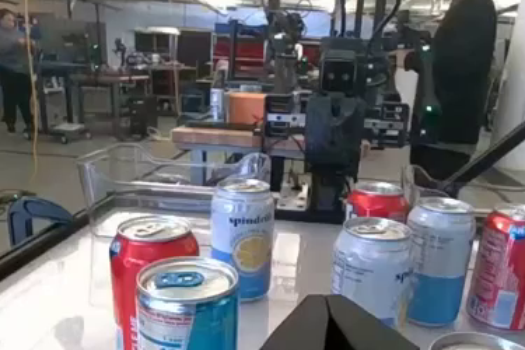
Q: lateral offset of the red soda can at [377, 199] from the end effector's fingertips. Report lengths in centimetres. No need to be exact. Leave out the unit. Positive means right. Answer: +8
Q: lateral offset of the silver can at [371, 256] from the end effector's fingertips. Report lengths in centimetres. No need to be exact. Leave out the unit. Count right as positive. Answer: +5
Q: lateral offset of the silver-blue can at [188, 284] from the end effector's fingertips. Report lengths in centimetres. No need to be exact. Leave out the unit. Count right as positive. Answer: -6
Estimate how far from the lens the red soda can at [377, 199] is. Report lengths in centimetres. No need to be exact. Leave out the unit. Answer: 48
In gripper-forward terms, how far away is the silver-blue can at [188, 284] from the tips (centimetres)? No need to be exact. Leave out the unit. Answer: 11
Along the approach direction, how far is the silver can at [371, 256] past the fingertips (centimetres)? No need to be exact. Leave out the unit. Answer: 23
